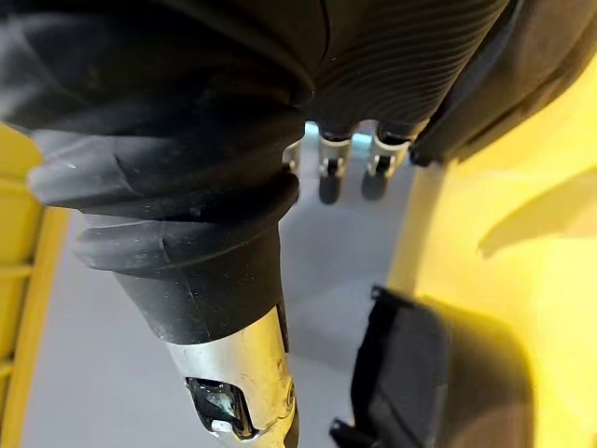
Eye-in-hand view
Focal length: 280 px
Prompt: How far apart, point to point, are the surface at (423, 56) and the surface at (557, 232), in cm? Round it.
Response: ~14 cm

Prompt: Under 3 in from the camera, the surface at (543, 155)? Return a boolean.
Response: False

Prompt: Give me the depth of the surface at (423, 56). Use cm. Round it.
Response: ~7 cm

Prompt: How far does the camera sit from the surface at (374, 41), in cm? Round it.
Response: ~6 cm

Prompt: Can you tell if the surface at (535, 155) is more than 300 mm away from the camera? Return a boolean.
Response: False

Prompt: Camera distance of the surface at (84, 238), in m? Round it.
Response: ~0.07 m

